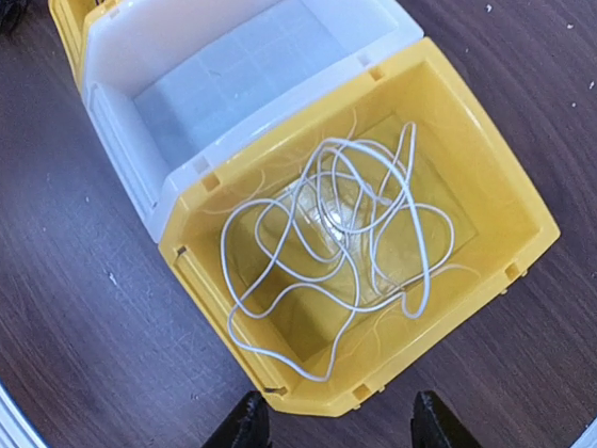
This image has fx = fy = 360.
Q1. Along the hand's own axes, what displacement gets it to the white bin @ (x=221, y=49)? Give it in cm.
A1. 8.3 centimeters left, 10.4 centimeters up and 19.7 centimeters forward.

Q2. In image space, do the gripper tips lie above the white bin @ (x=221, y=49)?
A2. No.

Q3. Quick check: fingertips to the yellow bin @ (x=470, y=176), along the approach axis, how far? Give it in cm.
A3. 12.3 centimeters.

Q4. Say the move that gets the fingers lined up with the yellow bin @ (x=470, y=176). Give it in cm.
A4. 7.4 centimeters right and 3.1 centimeters up.

